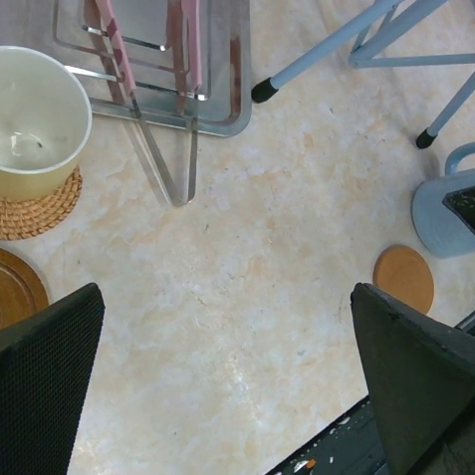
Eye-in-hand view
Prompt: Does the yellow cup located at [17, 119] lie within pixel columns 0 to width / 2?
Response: Yes

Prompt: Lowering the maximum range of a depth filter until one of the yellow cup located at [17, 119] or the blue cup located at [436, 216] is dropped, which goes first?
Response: The blue cup

